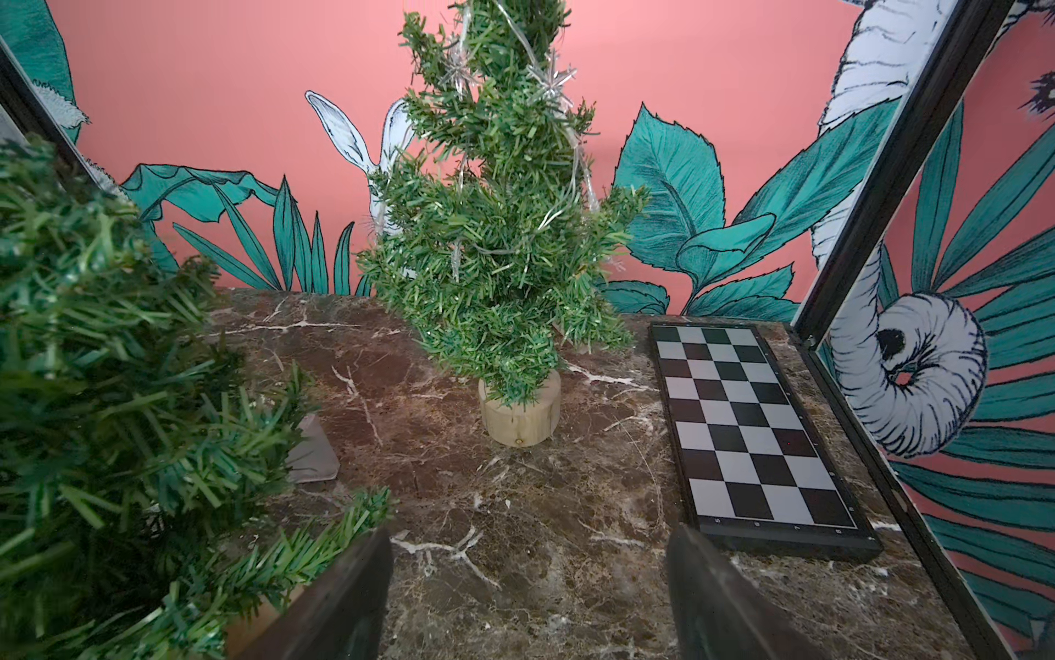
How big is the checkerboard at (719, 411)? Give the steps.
Physical size ~ 27.9 cm
Opposite edges: (668, 323), (800, 553)
Size in the image = sqrt((800 - 668)**2 + (553 - 323)**2) = 265 px
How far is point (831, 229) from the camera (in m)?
0.506
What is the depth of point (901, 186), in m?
0.439
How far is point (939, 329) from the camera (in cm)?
38.5
